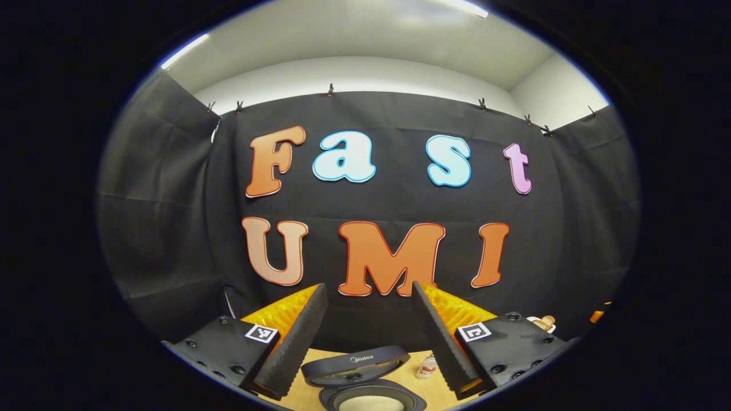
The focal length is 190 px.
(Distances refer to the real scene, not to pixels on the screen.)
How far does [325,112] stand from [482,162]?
2.253 ft

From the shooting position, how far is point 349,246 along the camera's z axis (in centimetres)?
58.0

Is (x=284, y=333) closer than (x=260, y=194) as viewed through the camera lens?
Yes

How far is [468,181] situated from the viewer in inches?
23.63

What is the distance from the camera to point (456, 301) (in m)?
0.103

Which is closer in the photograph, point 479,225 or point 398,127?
point 479,225

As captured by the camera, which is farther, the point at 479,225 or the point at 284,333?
the point at 479,225

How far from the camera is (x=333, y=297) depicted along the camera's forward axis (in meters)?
0.581

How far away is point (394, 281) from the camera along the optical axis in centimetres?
56.7

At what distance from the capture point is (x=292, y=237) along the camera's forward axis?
60.0cm

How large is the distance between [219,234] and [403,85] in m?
1.176

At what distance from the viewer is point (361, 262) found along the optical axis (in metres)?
0.574

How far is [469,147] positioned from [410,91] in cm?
40.8

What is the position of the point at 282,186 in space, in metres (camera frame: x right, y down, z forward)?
(-0.308, -0.087, 0.626)

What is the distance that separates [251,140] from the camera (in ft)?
2.148

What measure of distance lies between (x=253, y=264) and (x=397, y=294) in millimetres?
594

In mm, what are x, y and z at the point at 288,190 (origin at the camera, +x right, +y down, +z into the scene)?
(-282, -72, 623)
